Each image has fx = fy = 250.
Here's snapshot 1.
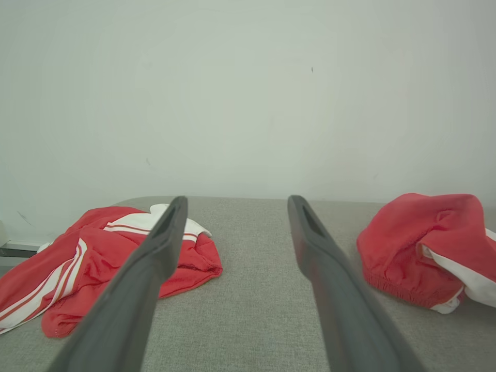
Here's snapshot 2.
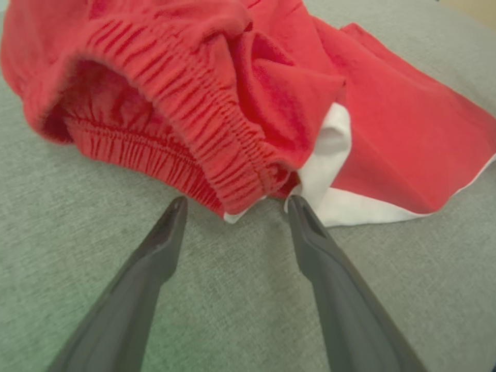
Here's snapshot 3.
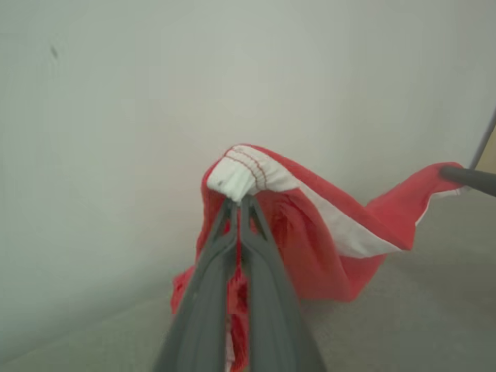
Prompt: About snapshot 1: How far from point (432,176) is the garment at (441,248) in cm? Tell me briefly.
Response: About 50.1 centimetres apart.

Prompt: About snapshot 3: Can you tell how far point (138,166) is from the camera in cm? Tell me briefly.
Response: 31.1 centimetres from the camera.

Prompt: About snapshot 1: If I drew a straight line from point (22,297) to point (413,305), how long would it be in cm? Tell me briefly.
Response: Around 44.6 centimetres.

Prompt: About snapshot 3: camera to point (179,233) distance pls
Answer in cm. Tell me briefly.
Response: 38.1 centimetres from the camera.

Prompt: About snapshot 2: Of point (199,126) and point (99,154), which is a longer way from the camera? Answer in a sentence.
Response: It would be point (99,154).

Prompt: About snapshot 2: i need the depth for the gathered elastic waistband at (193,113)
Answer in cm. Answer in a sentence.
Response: It's about 7.9 centimetres away.

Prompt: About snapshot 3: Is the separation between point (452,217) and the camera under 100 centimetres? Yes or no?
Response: Yes

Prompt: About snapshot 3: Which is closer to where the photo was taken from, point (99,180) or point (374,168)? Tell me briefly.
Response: Closer: point (99,180)

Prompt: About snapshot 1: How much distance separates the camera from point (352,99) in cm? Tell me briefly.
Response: Somewhere near 57.3 centimetres.

